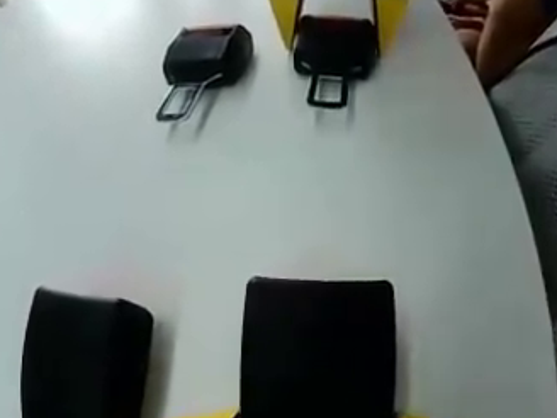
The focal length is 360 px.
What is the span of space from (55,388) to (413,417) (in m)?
0.133

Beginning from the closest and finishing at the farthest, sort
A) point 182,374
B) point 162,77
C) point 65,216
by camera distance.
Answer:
point 182,374 < point 65,216 < point 162,77

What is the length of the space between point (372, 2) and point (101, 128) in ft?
0.632

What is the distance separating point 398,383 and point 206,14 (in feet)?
1.013

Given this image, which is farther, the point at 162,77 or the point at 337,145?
the point at 162,77

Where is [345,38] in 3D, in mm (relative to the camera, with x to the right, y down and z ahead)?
(40, -109, 209)

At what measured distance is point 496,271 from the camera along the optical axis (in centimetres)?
14.0

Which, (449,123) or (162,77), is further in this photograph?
(162,77)

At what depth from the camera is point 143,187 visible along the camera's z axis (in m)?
0.181

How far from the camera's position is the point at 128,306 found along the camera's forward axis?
0.392ft

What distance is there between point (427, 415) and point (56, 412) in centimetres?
13.7

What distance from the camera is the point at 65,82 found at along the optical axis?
25.4 centimetres

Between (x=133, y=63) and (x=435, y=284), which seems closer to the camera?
(x=435, y=284)

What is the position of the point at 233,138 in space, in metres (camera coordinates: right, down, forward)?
(-0.025, -0.038, 0.192)

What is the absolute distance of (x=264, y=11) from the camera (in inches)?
10.87

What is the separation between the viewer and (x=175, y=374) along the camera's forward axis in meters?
0.129

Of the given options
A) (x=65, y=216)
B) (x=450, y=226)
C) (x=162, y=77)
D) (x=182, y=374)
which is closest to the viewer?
(x=182, y=374)

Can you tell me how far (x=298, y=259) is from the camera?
0.152m

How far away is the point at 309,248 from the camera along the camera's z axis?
0.154m

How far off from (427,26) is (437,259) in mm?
210

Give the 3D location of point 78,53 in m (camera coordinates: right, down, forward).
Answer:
(-0.189, -0.149, 0.280)

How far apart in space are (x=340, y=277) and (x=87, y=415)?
0.369 feet

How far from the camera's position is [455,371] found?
0.119 m
